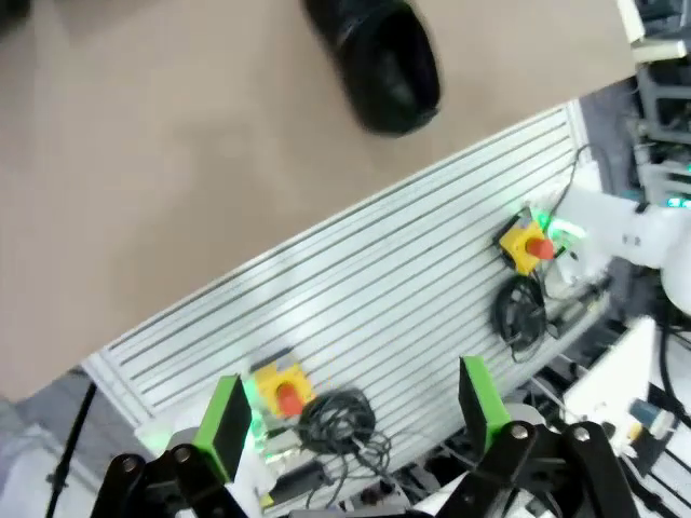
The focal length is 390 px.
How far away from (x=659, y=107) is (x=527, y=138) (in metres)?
2.082

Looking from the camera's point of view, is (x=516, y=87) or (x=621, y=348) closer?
(x=516, y=87)

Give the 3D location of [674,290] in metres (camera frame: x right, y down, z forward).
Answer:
(0.524, 0.041, 0.468)

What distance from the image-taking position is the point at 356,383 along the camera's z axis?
69.1cm

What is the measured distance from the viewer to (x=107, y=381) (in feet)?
1.763

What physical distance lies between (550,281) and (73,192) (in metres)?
0.852

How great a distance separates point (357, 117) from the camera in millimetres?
416

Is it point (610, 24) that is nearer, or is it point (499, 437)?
point (499, 437)

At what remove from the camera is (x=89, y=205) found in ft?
1.131

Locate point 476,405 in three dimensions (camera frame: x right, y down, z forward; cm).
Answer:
(4.3, 4.6, 11.9)

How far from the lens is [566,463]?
8.9 cm

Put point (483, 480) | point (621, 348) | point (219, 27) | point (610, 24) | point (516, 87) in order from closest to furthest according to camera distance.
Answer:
point (483, 480), point (219, 27), point (516, 87), point (610, 24), point (621, 348)

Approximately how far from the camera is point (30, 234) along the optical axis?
326mm

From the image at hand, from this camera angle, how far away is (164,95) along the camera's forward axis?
0.343 m

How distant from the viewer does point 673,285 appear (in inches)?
18.53

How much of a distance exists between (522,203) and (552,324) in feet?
0.979

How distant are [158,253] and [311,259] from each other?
25.6 centimetres
